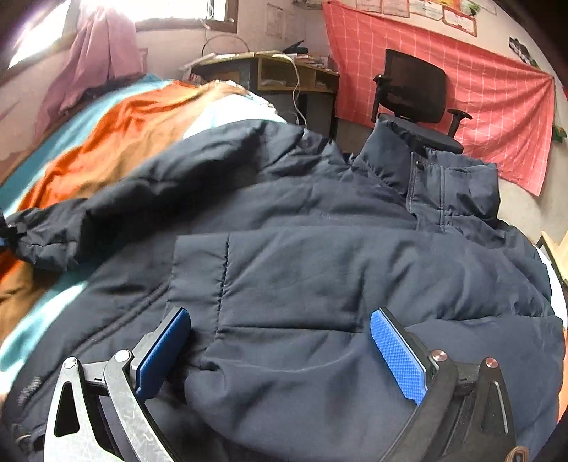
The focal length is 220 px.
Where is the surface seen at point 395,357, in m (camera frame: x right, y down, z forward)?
(0.049, 0.047, 0.076)

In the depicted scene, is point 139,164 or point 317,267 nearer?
point 317,267

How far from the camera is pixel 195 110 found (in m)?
0.358

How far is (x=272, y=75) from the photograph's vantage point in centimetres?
67.6

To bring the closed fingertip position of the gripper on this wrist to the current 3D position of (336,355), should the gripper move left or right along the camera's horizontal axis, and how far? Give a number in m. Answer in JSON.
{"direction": "right", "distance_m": 0.027}

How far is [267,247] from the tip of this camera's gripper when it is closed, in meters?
0.038

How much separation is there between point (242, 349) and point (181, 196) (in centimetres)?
14.7

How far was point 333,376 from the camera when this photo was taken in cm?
8.7

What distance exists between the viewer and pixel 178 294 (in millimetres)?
124

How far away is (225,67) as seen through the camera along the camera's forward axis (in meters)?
0.594

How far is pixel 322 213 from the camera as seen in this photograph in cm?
19.4

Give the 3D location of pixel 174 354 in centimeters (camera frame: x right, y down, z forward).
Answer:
(-5.2, 5.1, 8.7)

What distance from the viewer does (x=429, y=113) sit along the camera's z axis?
0.947 metres

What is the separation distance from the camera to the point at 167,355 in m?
0.081

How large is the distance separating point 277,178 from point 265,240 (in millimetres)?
116

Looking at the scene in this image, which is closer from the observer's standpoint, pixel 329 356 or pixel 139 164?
pixel 329 356

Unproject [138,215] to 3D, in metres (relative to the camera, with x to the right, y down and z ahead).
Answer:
(-0.127, -0.029, 0.164)

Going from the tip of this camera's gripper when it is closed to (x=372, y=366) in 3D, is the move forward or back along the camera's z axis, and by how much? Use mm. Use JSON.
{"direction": "back", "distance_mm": 39}

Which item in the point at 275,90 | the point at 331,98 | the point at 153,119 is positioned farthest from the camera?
the point at 331,98

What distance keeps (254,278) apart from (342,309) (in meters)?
0.052

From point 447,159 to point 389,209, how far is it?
20.3 cm

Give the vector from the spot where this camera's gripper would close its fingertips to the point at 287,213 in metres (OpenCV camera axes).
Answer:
(0.005, -0.066, 0.061)

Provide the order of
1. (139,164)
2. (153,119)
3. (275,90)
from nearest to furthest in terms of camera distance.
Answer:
(139,164), (153,119), (275,90)

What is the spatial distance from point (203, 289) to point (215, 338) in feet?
0.101

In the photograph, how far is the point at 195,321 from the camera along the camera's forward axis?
113mm

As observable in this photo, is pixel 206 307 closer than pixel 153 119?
Yes

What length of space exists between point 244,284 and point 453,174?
33.2cm
